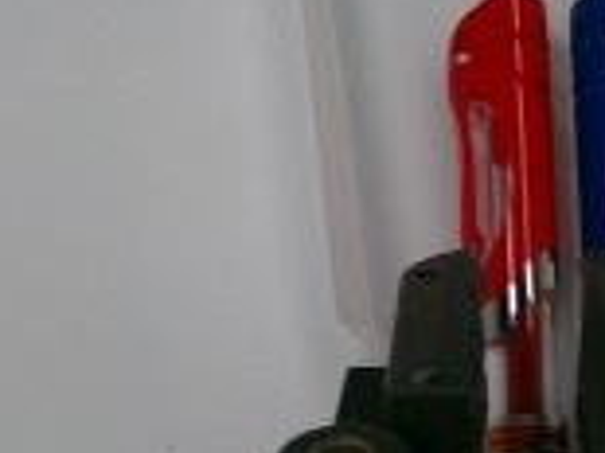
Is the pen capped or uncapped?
It looks capped
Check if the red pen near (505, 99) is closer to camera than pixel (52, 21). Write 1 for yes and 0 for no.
1
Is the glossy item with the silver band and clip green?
No, the glossy item with the silver band and clip is red.
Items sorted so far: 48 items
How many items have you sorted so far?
I have sorted 48 items so far.
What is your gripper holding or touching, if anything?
A red pen appears to be right beside my dark gripper finger, between the jaws, but I can't tell whether it is being gripped.
